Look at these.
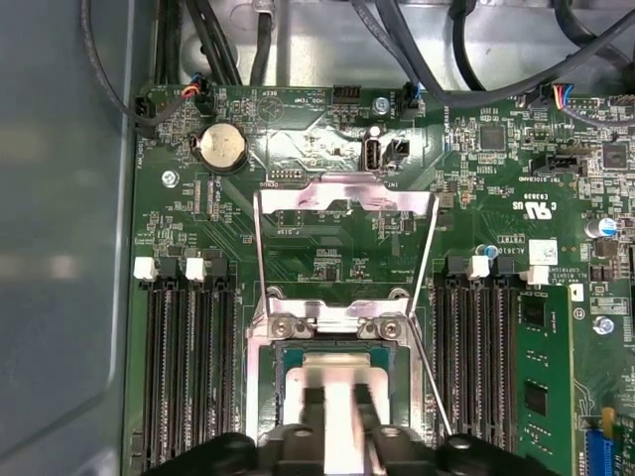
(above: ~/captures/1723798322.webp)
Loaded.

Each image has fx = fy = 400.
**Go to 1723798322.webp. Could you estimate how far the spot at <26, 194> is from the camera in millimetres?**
109 mm.

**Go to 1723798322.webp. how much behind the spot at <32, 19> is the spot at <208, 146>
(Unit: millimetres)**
59 mm.

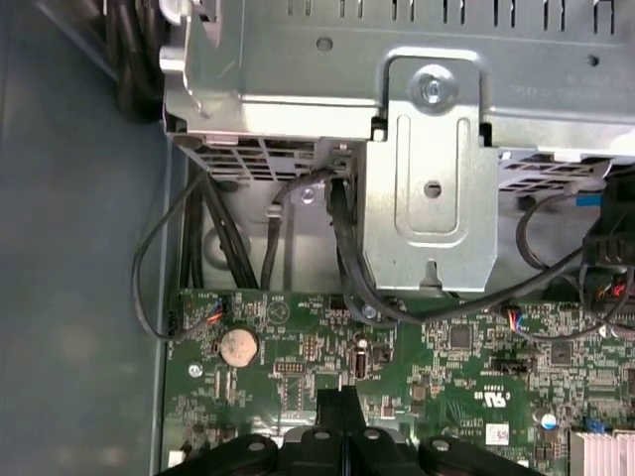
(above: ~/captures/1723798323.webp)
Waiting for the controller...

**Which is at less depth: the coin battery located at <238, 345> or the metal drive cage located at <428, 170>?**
The metal drive cage.

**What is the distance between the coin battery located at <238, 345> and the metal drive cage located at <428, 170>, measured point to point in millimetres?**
134 mm.

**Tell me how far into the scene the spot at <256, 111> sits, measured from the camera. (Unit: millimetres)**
142 mm.

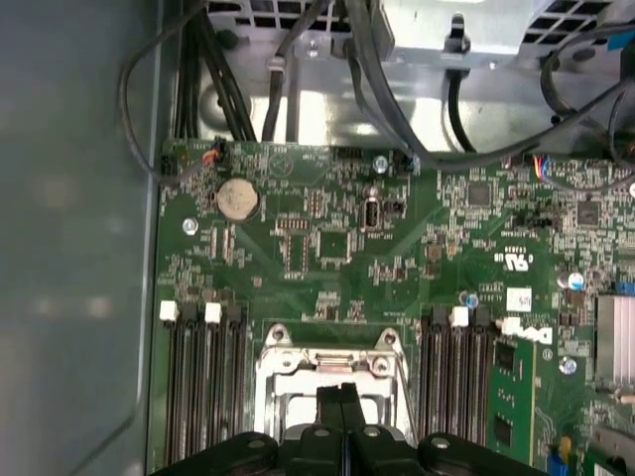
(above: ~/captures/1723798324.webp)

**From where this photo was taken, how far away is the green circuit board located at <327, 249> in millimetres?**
199 mm.

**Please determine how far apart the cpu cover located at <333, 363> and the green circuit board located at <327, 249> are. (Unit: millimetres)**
56 mm.

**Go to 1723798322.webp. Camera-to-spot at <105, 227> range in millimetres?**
156 mm.

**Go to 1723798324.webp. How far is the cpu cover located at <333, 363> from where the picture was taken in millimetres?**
191 mm.

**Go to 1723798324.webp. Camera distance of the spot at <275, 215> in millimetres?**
199 mm.

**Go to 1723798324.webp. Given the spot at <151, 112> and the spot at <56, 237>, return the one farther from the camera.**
The spot at <151, 112>.

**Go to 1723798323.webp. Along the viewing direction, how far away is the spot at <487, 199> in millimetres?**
141 mm.

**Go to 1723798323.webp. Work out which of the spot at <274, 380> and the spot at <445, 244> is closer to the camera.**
The spot at <445, 244>.

